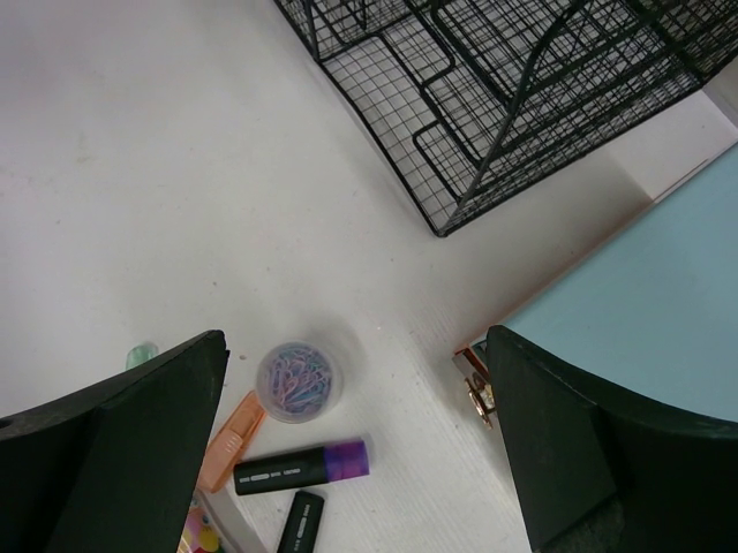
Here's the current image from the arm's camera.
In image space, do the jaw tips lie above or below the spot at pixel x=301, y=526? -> Above.
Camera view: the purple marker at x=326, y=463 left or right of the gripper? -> Left.
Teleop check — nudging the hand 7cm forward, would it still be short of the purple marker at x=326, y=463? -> No.
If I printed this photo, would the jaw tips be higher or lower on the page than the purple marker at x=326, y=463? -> Higher.
